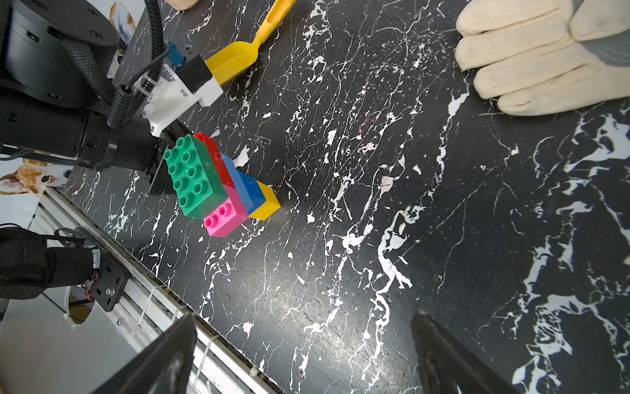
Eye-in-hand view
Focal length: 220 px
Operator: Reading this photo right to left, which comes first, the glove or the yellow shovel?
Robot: the glove
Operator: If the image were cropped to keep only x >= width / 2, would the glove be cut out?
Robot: no
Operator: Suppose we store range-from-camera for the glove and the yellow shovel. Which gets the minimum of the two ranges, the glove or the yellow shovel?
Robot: the glove
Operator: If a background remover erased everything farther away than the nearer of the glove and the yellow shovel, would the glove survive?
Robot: yes
